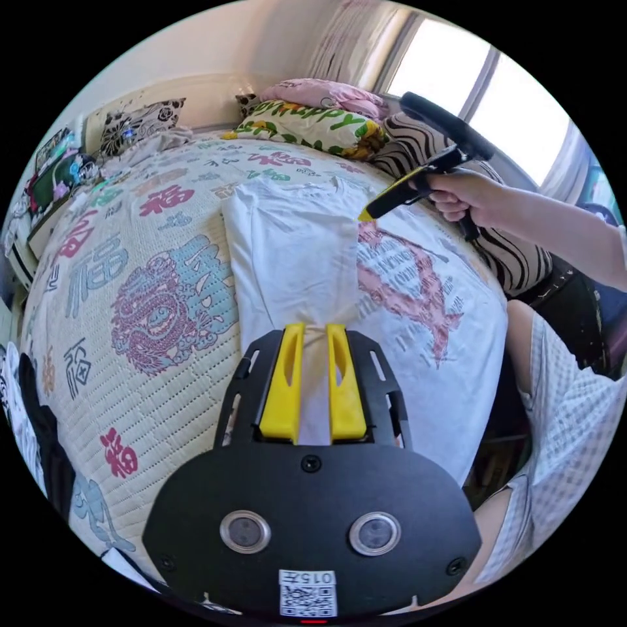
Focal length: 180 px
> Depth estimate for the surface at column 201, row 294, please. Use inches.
7.6 in
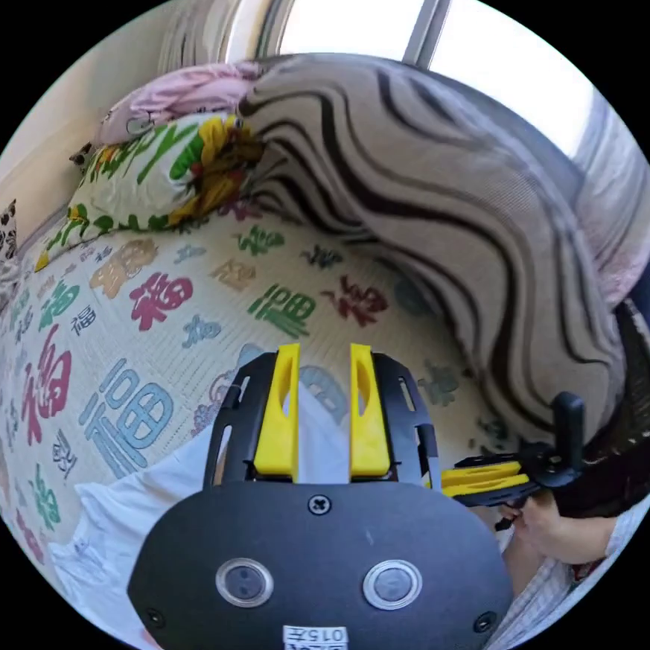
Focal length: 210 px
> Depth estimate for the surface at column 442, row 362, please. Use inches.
14.6 in
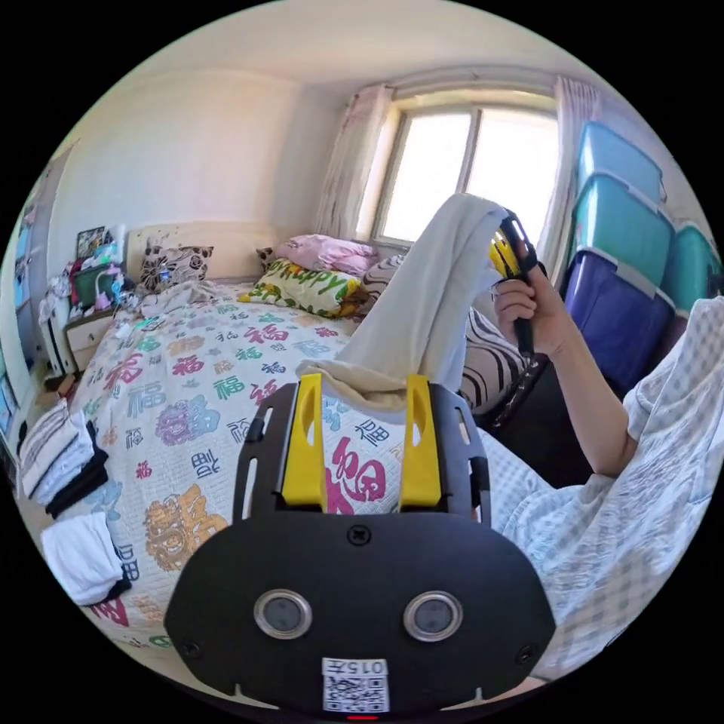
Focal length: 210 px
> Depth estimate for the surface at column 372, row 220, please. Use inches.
73.4 in
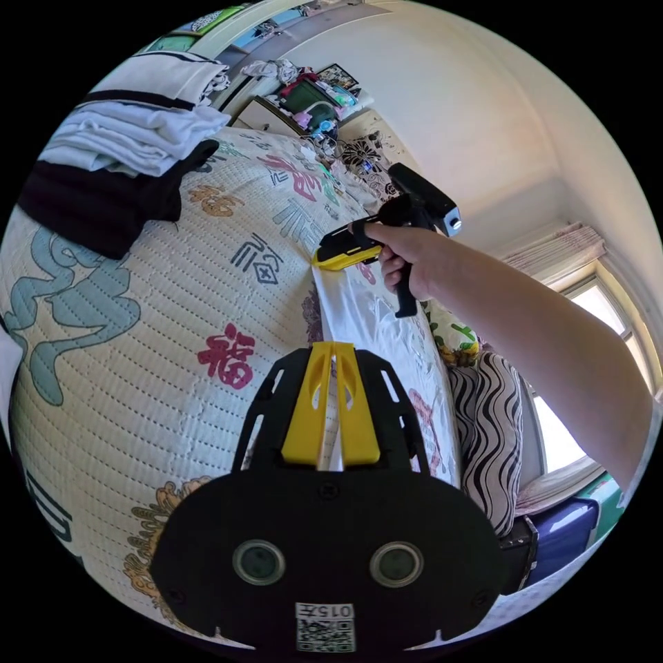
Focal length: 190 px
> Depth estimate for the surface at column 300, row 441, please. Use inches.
2.6 in
